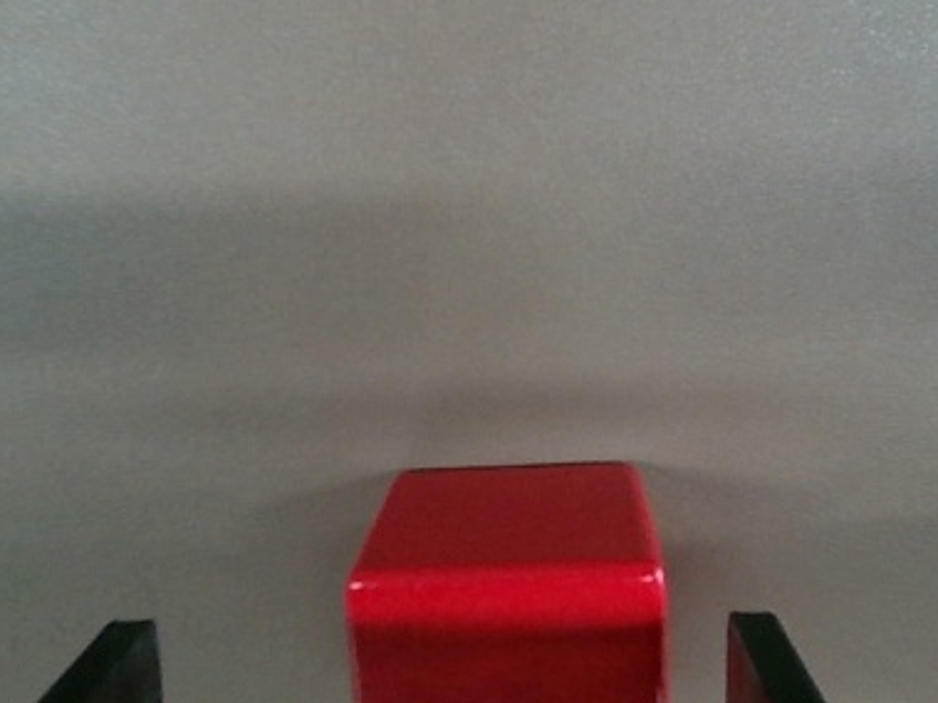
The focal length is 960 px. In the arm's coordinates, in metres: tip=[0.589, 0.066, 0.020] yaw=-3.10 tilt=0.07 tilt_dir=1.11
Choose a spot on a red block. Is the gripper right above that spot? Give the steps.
Red block: at (508, 654)
Spot straight below the gripper: (450, 635)
Offset right in the picture ≈ 0.010 m
Offset up in the picture ≈ 0.006 m
Picture right, in the arm's axes = (cos(yaw), sin(yaw)) = (cos(-3.10), sin(-3.10)) = (-0.999, -0.042)
Picture up, in the arm's axes = (-sin(yaw), cos(yaw)) = (0.042, -0.999)
Move = offset right · picture right + offset up · picture up = 0.010 · (-0.999, -0.042) + 0.006 · (0.042, -0.999) = (-0.010, -0.006) m
Target = tip + move = (0.589, 0.066) + (-0.010, -0.006) = (0.579, 0.060) m
Length of the move = √((-0.010)² + (-0.006)²) = 0.012 m
Lined up (within 0.02 m)? 0.012 < 0.02, so yes
